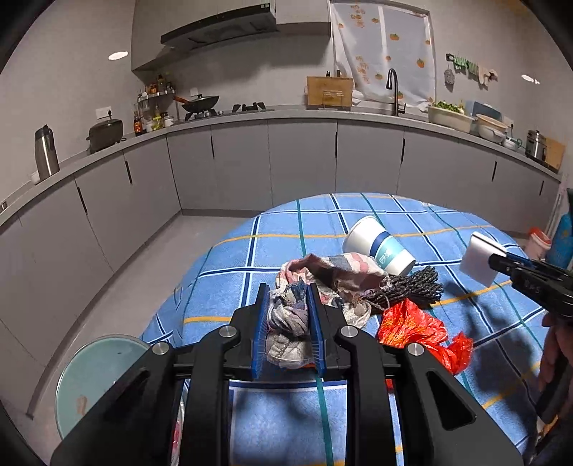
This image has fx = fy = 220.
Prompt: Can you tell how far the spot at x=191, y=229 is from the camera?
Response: Roughly 159 cm from the viewpoint.

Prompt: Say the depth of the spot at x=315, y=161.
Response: Around 134 cm.

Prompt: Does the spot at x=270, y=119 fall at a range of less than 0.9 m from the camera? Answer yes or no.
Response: no

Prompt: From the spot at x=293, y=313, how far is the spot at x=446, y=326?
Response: 22 cm

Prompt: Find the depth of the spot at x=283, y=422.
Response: 13 cm from the camera.

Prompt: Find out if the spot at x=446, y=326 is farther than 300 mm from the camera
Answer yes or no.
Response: no

